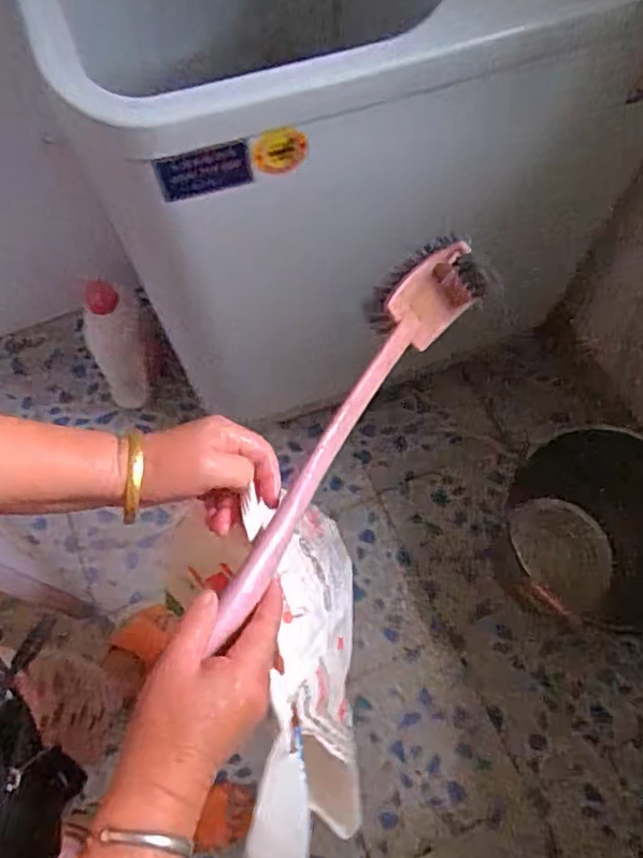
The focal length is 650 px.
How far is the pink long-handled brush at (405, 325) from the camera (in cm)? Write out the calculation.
Opposite edges: (482, 272), (208, 649)
True span parallel to the image plane ~ 34.8 cm
Apparent span = sqrt((482 - 208)**2 + (649 - 272)**2) = 466 px
Distance from the camera = focal length * true span / apparent span = 650 * 34.8 / 466 = 48.5 cm
